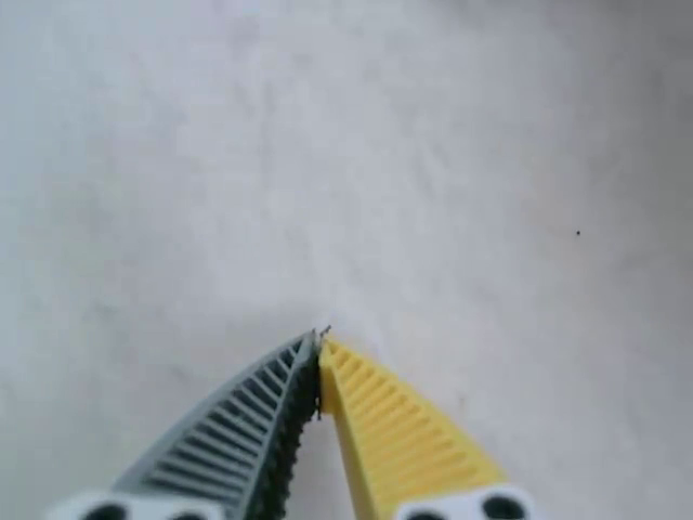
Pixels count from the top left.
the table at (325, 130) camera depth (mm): 152
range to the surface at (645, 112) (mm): 136
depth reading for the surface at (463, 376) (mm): 132
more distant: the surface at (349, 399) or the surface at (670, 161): surface at (670, 161)
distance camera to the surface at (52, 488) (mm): 147
